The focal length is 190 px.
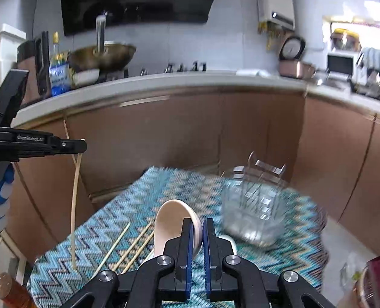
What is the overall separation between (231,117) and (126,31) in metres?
0.85

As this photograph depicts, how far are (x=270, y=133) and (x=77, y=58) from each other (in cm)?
96.4

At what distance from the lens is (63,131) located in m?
0.52

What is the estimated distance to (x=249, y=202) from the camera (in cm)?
36.7

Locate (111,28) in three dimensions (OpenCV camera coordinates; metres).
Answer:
(-0.482, -0.781, 0.881)

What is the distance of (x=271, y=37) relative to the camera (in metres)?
1.25

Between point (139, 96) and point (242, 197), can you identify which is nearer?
point (242, 197)

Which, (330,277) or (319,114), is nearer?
(330,277)

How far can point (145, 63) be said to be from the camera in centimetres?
105.2

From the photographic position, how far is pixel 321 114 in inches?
32.56

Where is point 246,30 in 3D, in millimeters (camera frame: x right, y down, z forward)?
(418, -992, 1189)

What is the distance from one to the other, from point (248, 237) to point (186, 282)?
1.112ft

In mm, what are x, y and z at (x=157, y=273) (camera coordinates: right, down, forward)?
(-14, 49, 64)

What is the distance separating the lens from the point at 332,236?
784mm

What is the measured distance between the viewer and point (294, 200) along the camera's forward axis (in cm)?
47.0

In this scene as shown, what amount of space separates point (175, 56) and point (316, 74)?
90.0 cm

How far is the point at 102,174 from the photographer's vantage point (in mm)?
633

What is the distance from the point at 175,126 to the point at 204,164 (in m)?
0.22

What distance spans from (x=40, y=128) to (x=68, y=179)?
0.705 ft

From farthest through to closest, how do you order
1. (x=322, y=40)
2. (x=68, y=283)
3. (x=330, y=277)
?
(x=322, y=40), (x=330, y=277), (x=68, y=283)

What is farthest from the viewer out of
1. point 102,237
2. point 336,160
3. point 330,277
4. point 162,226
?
point 336,160

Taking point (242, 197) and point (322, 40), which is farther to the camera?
point (322, 40)

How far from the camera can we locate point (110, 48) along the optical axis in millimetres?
602
